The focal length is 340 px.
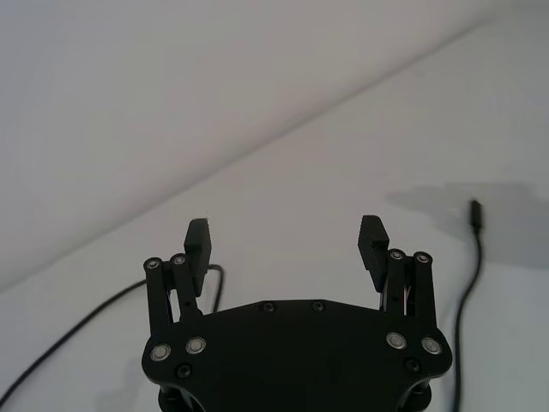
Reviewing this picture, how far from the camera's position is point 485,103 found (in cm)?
48.0

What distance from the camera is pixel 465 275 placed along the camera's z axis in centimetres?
29.2

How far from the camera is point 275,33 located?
1.665 ft

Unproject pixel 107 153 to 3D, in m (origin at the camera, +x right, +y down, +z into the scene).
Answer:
(-0.203, -0.066, 0.411)

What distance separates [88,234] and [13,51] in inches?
8.42

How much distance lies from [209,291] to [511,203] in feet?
1.05

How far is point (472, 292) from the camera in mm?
279

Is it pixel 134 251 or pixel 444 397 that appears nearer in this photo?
pixel 444 397

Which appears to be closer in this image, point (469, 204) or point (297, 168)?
point (469, 204)

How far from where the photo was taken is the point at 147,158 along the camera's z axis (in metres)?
0.45

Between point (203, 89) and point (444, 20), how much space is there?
0.56 m

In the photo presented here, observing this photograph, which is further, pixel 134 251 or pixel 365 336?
pixel 134 251

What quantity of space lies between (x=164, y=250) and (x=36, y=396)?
0.618 ft

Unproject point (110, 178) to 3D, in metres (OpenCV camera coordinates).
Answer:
(-0.206, -0.036, 0.423)

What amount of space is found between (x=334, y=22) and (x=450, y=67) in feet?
0.76

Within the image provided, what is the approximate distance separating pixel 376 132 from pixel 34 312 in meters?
0.51

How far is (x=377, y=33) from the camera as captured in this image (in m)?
0.64

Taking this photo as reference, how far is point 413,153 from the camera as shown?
1.446 feet

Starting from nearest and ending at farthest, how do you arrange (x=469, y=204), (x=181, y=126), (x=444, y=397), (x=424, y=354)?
(x=424, y=354)
(x=444, y=397)
(x=469, y=204)
(x=181, y=126)

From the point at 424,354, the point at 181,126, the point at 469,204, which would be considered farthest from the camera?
the point at 181,126

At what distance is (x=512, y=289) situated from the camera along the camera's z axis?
0.881 ft

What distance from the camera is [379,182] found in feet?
1.36

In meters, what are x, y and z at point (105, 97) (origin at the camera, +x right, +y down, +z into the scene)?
(-0.196, -0.128, 0.390)
